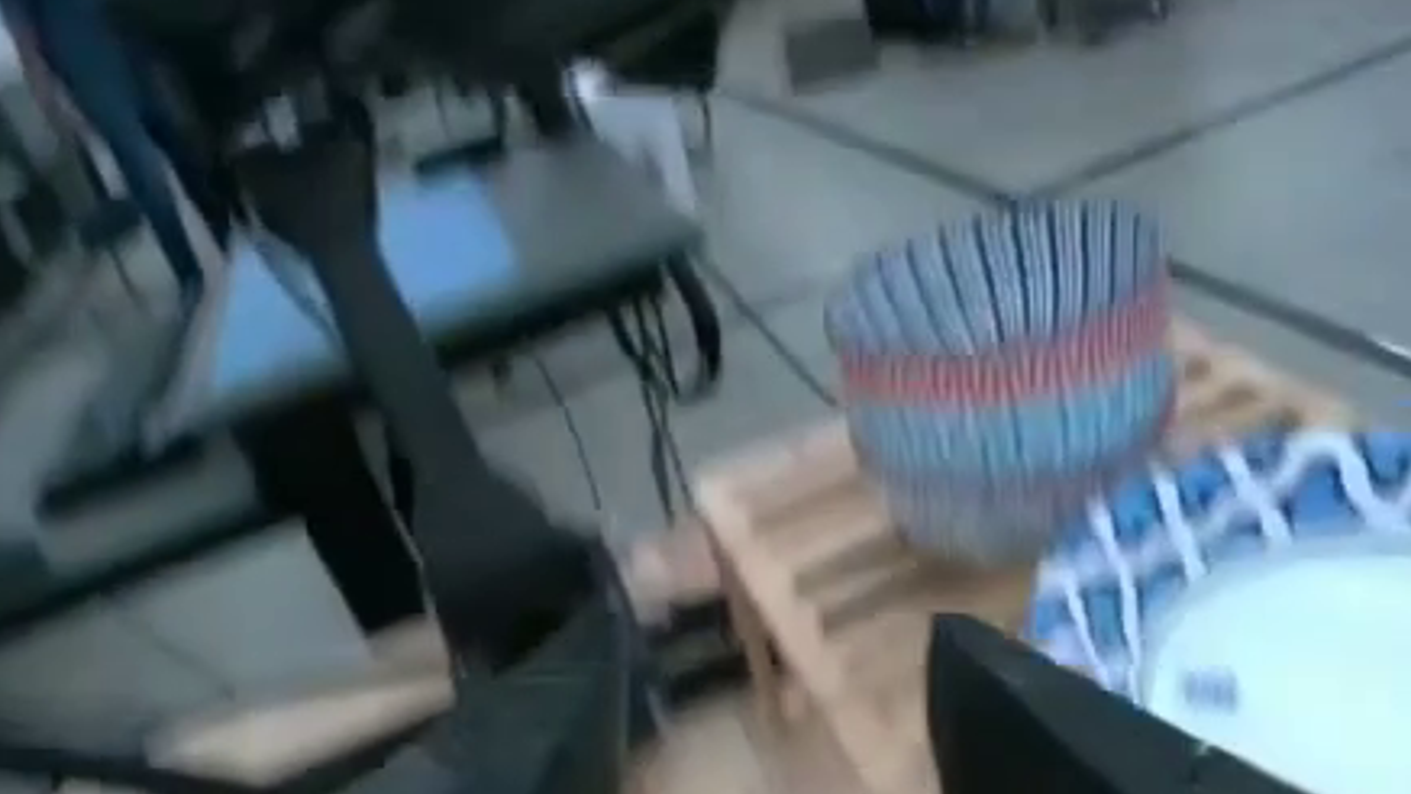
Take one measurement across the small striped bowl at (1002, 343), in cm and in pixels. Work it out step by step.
True span ~ 10.8 cm
Edge pixels: (848, 420), (1170, 348)
Span in the image = sqrt((1170 - 848)**2 + (420 - 348)**2) = 330 px
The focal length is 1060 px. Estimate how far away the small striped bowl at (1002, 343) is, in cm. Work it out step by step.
Distance = focal length * true span / span in the image = 1060 * 10.8 / 330 = 34.7 cm
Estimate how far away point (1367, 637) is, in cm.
31.6
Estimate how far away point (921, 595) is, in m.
0.409
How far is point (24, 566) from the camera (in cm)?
86.1
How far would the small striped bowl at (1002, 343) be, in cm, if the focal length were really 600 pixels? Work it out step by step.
Distance = focal length * true span / span in the image = 600 * 10.8 / 330 = 19.6 cm
